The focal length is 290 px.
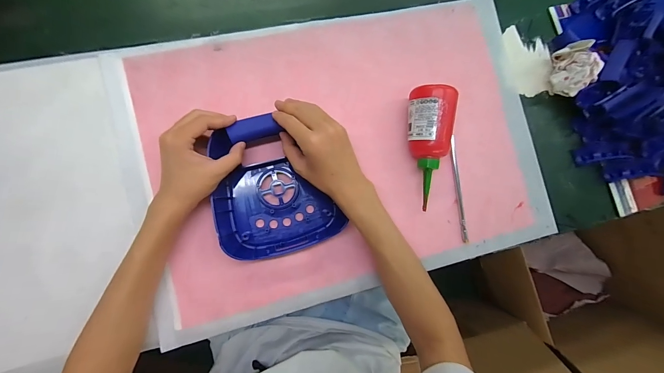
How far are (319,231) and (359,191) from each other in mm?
92

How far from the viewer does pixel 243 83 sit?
42.1 cm

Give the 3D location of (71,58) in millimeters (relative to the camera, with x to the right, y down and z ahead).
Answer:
(-348, -171, 390)

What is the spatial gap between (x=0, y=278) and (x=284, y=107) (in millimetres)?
424

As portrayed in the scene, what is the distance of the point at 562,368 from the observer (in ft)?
2.620

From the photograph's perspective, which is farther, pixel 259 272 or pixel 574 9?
pixel 574 9

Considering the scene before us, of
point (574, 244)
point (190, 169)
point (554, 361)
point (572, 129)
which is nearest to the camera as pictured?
point (190, 169)

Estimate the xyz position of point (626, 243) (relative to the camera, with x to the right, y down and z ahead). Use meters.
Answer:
(1.058, 0.205, 1.048)

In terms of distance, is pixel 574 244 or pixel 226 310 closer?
pixel 226 310

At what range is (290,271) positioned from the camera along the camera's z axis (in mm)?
417

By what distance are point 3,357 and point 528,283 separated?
1.176 m

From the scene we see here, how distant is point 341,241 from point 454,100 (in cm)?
25.2

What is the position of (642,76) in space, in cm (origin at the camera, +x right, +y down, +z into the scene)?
(49.4, -17.5, 46.5)

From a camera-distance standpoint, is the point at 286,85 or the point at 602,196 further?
the point at 602,196

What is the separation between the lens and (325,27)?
17.20 inches

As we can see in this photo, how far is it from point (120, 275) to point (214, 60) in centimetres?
29.9

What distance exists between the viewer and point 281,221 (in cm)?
40.3

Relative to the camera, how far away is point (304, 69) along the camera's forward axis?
0.435 m

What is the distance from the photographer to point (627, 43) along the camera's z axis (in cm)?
47.0

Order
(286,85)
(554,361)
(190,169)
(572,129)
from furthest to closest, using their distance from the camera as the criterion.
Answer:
(554,361)
(572,129)
(286,85)
(190,169)

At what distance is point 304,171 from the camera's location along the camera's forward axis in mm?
364

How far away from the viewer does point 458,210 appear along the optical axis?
1.468 ft

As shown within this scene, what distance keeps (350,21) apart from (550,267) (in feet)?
4.000
